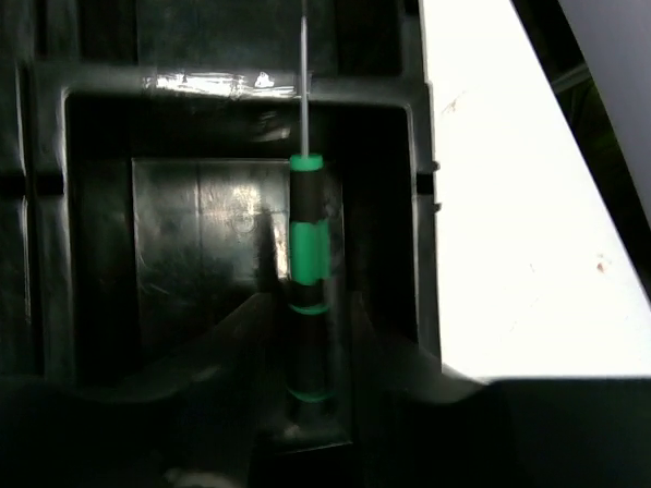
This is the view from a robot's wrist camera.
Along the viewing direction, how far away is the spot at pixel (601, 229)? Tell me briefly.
About 25.9cm from the camera.
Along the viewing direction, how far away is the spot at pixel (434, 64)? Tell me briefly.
About 24.2cm from the camera.
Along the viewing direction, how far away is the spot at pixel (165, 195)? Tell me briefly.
About 19.8cm from the camera.
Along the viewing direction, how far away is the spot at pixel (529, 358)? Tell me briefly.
About 24.1cm from the camera.
